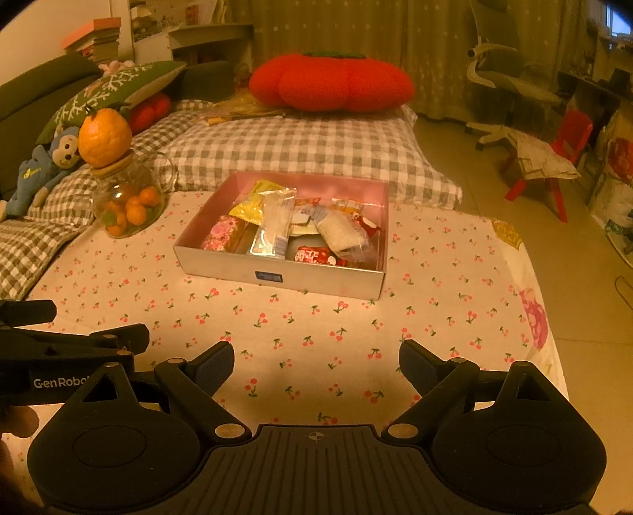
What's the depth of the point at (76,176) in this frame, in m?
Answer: 0.484 m.
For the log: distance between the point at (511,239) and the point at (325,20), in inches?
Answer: 75.3 in.
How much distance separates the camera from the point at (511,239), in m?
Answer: 0.407 m.
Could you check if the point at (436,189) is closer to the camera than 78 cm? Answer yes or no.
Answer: Yes.
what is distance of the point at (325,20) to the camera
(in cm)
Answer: 141.2 cm.
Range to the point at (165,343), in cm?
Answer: 29.3 cm.
